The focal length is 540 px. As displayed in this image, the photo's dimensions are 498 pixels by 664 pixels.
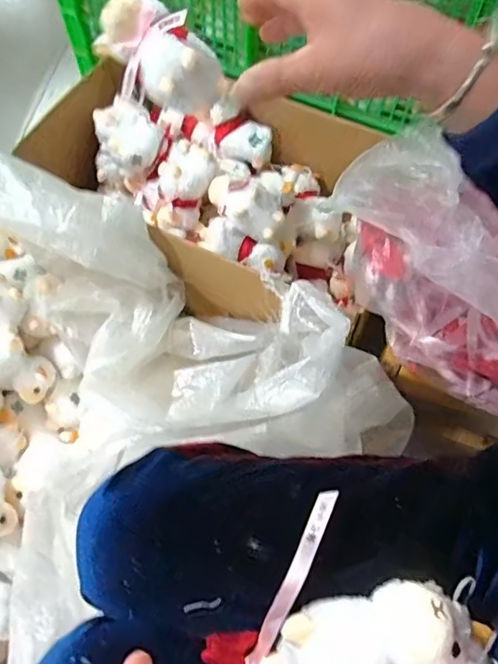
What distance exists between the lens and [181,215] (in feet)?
2.565

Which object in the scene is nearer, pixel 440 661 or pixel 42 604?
pixel 440 661

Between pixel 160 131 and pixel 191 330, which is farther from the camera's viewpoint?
pixel 160 131

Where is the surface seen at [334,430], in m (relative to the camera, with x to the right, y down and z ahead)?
(0.089, 0.102, 0.556)

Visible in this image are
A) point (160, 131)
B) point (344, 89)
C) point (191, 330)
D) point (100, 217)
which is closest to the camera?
point (344, 89)

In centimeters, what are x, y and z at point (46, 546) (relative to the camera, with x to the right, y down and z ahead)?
(-17.3, 18.3, 45.1)

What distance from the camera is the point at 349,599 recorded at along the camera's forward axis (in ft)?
1.051

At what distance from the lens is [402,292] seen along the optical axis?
1.962 feet

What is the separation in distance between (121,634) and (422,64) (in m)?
0.393

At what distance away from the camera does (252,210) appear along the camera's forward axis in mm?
735

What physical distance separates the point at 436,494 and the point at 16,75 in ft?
4.289

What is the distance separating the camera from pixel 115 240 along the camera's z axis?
629 mm

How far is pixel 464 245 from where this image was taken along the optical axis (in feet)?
1.810

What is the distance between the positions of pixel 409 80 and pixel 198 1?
54.6cm

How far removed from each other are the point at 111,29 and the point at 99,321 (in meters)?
0.333

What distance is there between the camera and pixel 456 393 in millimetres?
609

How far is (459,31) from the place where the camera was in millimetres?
321

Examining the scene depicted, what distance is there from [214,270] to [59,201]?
20.0cm

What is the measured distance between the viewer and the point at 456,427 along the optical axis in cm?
75.0

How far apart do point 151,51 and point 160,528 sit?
0.415m

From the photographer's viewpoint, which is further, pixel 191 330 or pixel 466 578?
pixel 191 330

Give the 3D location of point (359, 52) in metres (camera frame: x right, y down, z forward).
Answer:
(0.065, -0.164, 0.323)

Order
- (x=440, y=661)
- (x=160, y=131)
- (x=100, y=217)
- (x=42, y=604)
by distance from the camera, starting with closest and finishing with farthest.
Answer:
(x=440, y=661) → (x=42, y=604) → (x=100, y=217) → (x=160, y=131)
